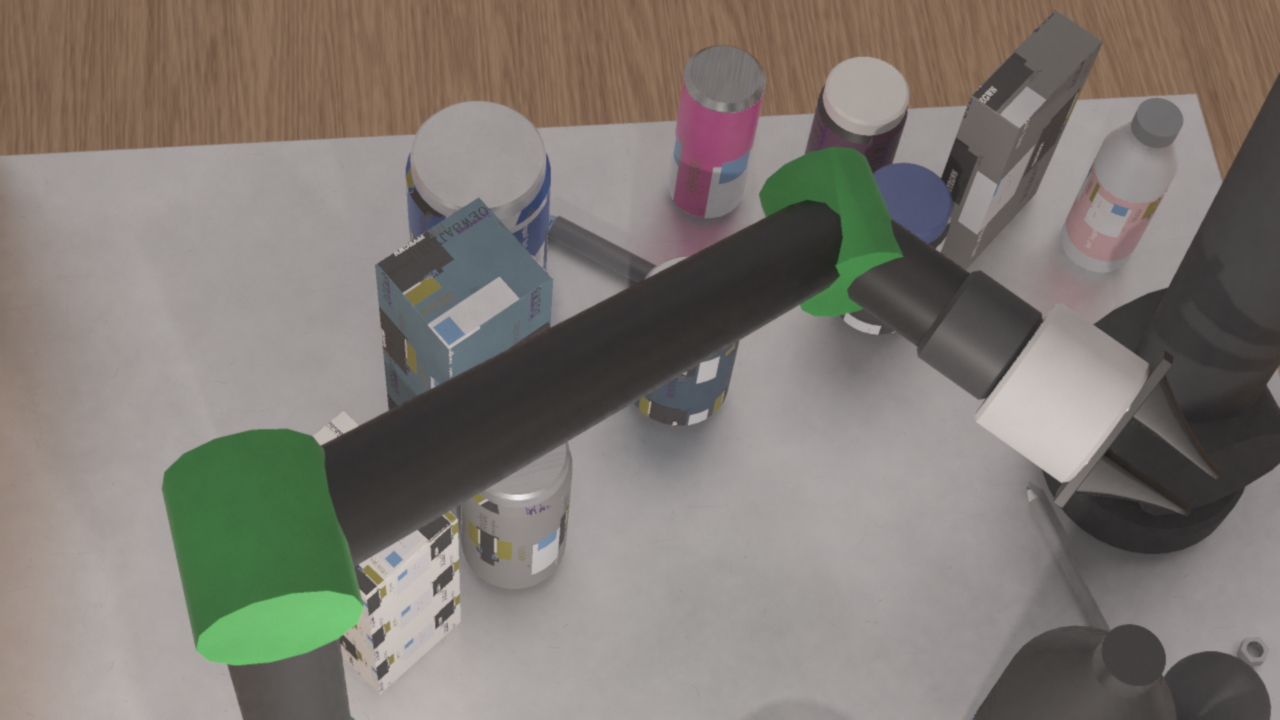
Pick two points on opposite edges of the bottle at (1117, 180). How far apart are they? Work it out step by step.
True size ≈ 5.0 cm
Opposite edges: (1091, 167), (1160, 201)
Size in the image = √((1160 - 1091)² + (201 - 167)²) = 77 px
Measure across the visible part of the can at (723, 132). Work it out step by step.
True size ≈ 5.2 cm
Opposite edges: (676, 123), (754, 139)
Size in the image = √((754 - 676)² + (139 - 123)²) = 80 px
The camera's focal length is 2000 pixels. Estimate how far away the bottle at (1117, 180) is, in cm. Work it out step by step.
Distance = focal length · true size / size in the image = 2000 · 5.0 / 77 = 129.9 cm
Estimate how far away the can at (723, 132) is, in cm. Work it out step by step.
Distance = focal length · true size / size in the image = 2000 · 5.2 / 80 = 130.0 cm
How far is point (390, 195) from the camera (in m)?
1.373
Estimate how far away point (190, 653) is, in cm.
120.8
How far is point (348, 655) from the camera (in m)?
1.196
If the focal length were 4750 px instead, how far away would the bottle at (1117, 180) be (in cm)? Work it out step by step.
Distance = focal length · true size / size in the image = 4750 · 5.0 / 77 = 308.4 cm
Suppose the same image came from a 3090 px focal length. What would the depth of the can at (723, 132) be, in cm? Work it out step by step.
Distance = focal length · true size / size in the image = 3090 · 5.2 / 80 = 200.8 cm
